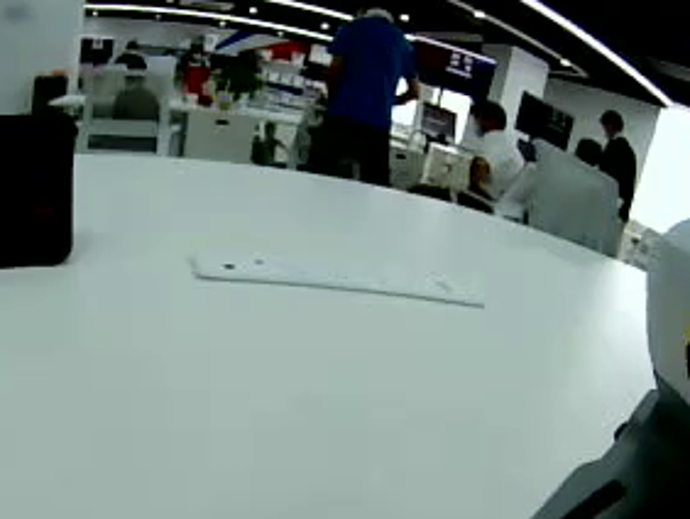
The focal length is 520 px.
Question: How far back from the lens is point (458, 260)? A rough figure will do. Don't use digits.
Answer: sixty-five centimetres

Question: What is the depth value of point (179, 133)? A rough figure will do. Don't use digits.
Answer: two hundred ninety-six centimetres

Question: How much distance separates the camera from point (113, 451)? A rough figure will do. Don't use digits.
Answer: twenty centimetres

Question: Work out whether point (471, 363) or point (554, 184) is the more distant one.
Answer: point (554, 184)

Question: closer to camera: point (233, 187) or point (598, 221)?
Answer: point (233, 187)

